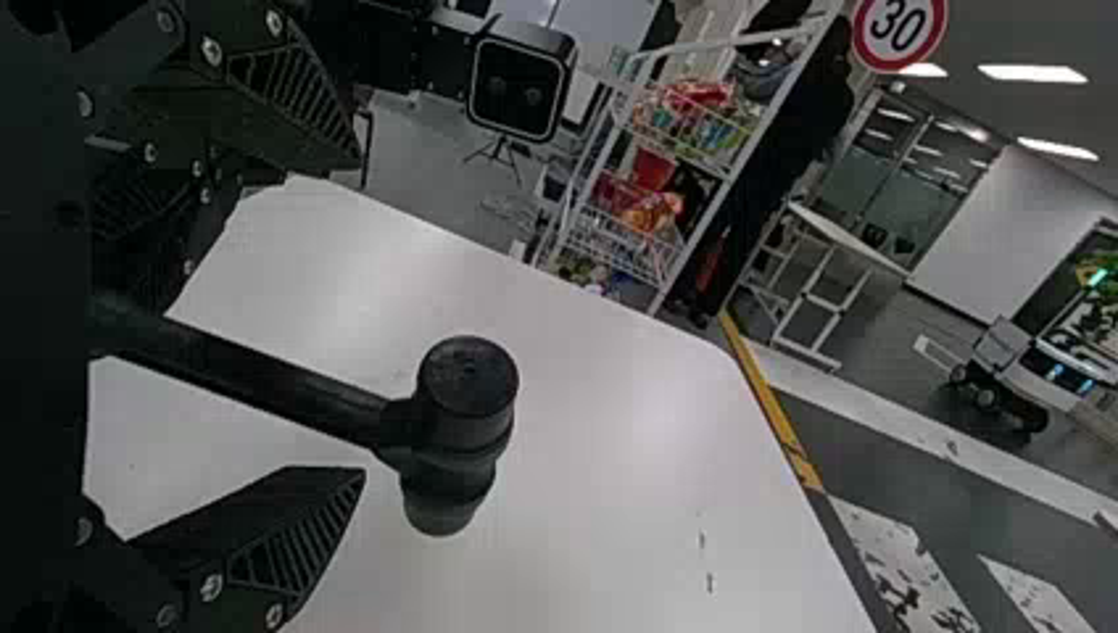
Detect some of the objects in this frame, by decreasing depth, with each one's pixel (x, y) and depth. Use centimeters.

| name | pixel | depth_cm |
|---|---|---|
| black tripod | [499, 151] | 486.4 |
| red snack package | [652, 172] | 167.9 |
| white folding table | [642, 486] | 44.3 |

